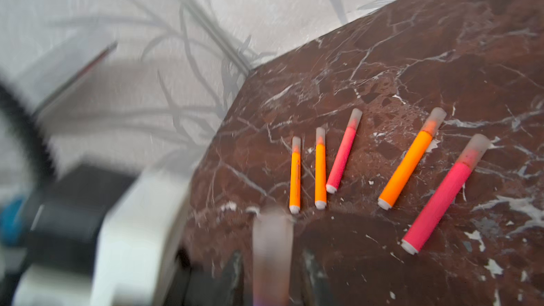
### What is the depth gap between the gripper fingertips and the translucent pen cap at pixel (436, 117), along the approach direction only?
Roughly 7.5 in.

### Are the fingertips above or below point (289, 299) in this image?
Above.

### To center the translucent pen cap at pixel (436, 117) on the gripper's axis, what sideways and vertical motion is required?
8.0 in to the right and 1.2 in down.

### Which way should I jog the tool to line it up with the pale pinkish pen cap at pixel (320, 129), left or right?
Right.

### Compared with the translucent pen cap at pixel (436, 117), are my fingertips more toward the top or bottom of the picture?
Bottom.

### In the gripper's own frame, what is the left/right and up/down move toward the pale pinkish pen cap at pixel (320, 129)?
3.6 in to the right and 3.8 in down.

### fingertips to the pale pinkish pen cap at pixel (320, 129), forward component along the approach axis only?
Roughly 11.5 in.

